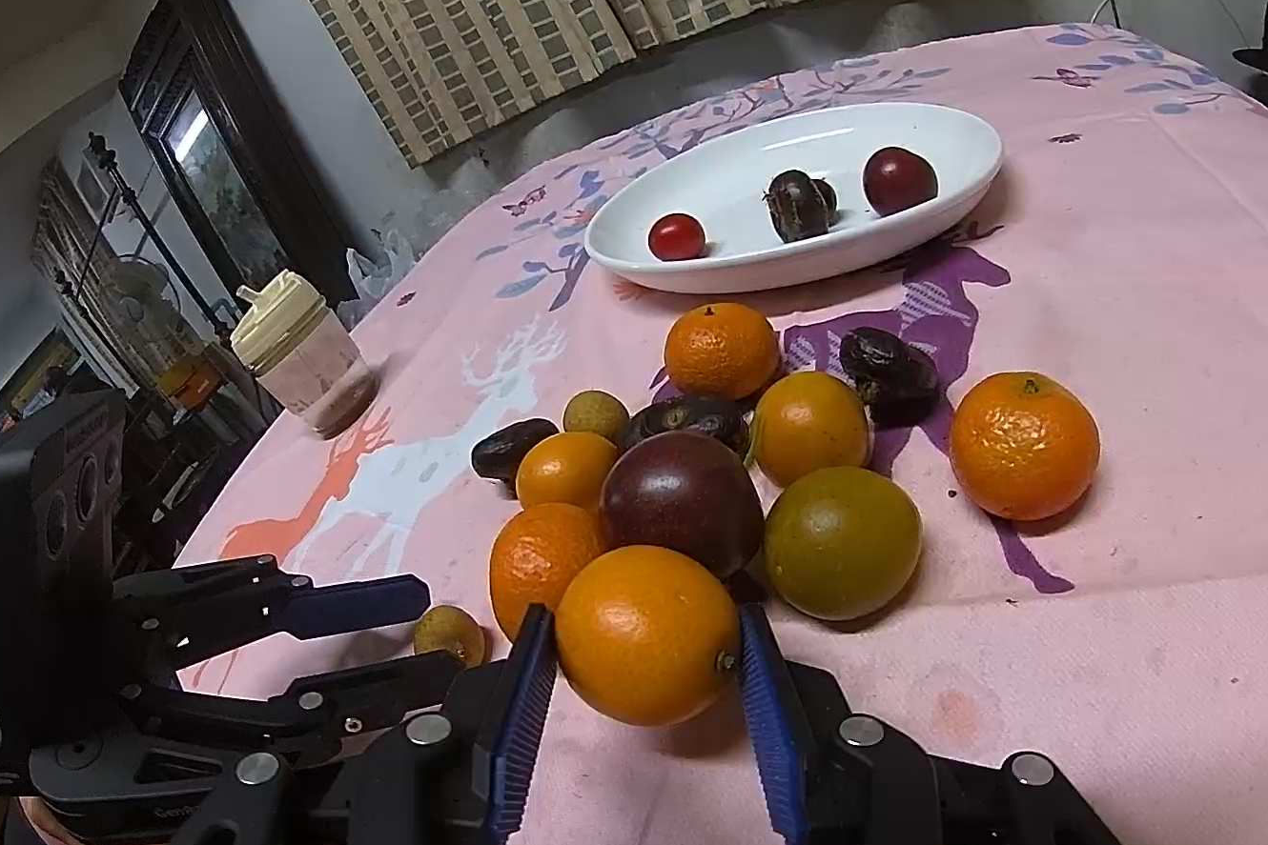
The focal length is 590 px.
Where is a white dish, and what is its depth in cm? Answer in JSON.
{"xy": [720, 181], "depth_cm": 39.4}
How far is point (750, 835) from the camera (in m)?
0.111
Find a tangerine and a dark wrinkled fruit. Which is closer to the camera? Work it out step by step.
Tangerine: at (645, 629), depth ≈ 10.6 cm
Dark wrinkled fruit: at (498, 456), depth ≈ 23.5 cm
Compare the depths: 10.6 < 23.5
Answer: tangerine
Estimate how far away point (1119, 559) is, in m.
0.112
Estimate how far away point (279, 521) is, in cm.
34.9
